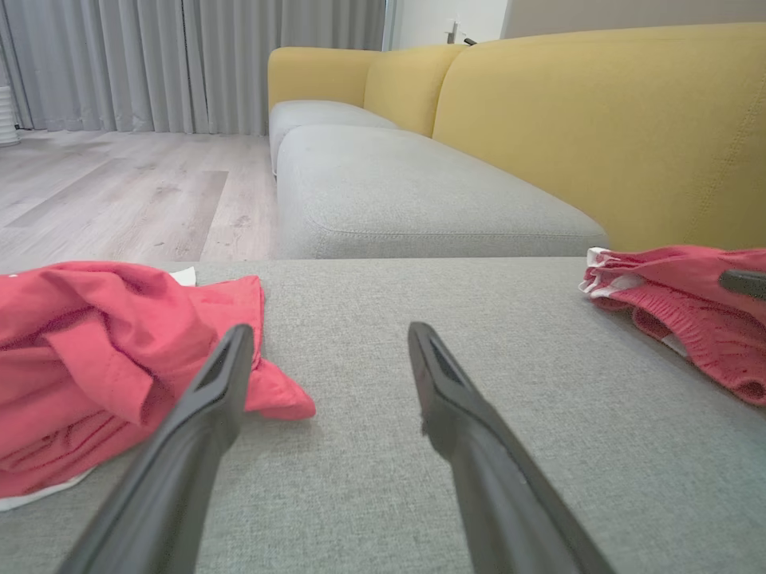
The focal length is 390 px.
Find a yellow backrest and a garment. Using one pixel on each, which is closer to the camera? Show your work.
Yellow backrest: pixel (666, 124), depth: about 63.1 cm
Garment: pixel (45, 359), depth: about 14.9 cm
Compare the depths: 14.9 < 63.1
Answer: garment
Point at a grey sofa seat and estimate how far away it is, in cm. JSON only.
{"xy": [386, 196], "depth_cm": 66.4}
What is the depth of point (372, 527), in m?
0.163
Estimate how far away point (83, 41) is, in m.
2.817
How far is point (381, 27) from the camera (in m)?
3.107
